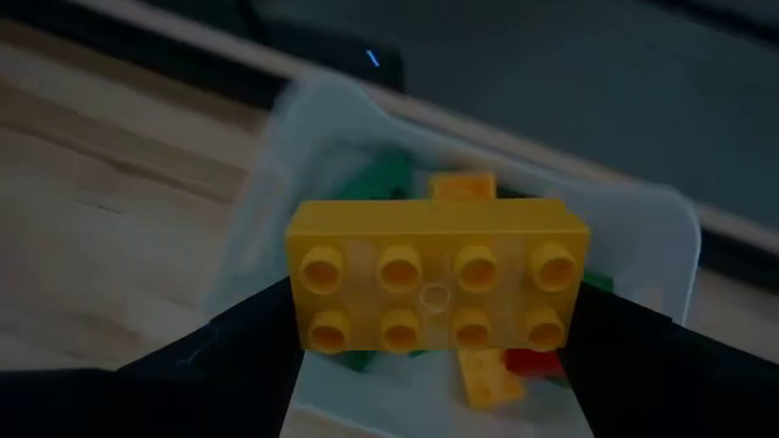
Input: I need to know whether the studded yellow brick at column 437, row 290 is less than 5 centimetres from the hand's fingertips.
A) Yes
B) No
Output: A) Yes
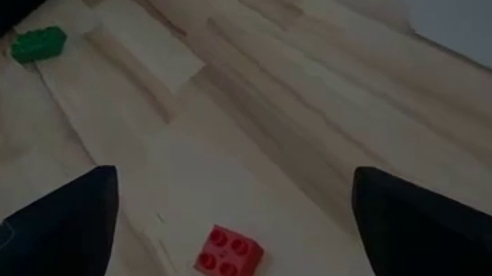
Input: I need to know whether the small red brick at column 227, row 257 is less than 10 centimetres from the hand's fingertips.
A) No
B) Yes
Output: A) No
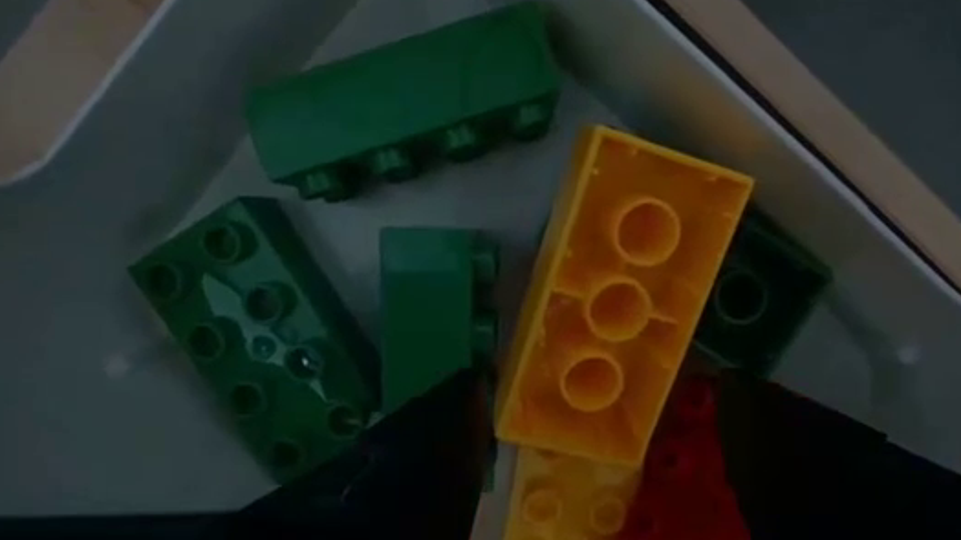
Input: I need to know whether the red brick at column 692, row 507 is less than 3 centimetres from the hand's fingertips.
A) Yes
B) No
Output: B) No
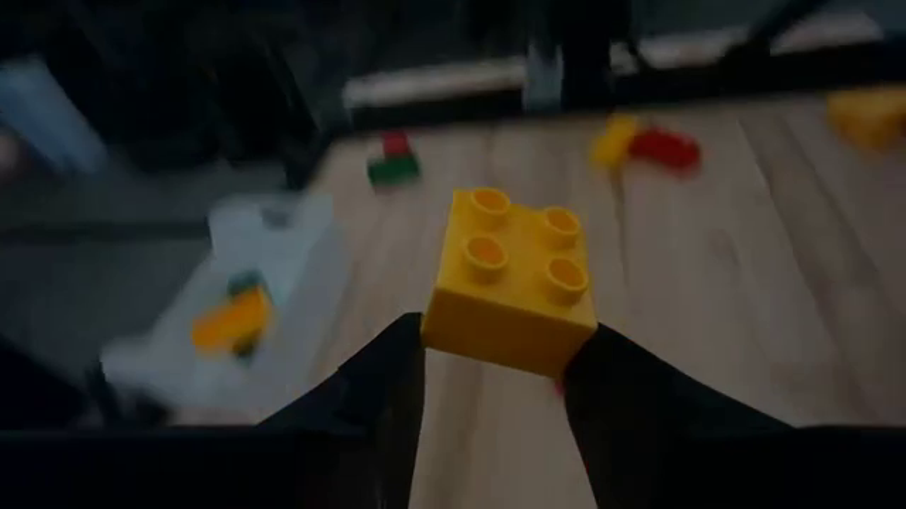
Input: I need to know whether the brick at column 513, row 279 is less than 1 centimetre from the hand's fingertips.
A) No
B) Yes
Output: A) No
